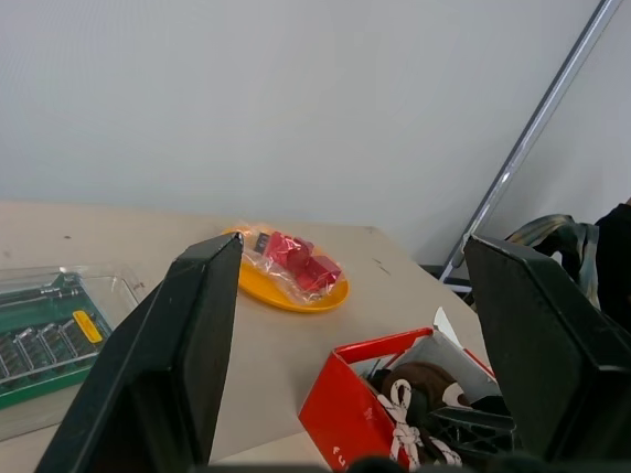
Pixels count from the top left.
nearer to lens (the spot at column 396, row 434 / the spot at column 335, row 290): spot at column 396, row 434
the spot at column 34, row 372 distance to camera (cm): 30.1
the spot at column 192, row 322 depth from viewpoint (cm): 6.6
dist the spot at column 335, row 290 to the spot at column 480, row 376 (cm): 22.5
